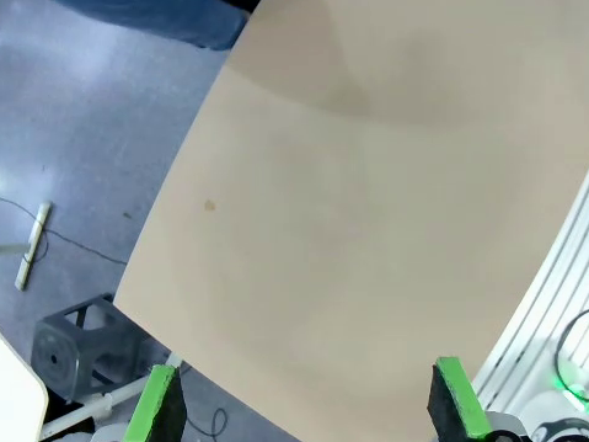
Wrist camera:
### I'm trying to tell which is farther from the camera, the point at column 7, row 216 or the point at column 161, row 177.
point at column 7, row 216

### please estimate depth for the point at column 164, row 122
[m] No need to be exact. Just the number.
1.8

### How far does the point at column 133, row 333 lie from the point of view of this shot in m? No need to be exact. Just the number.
1.7

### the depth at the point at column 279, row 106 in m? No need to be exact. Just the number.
0.7

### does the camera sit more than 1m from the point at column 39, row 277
yep

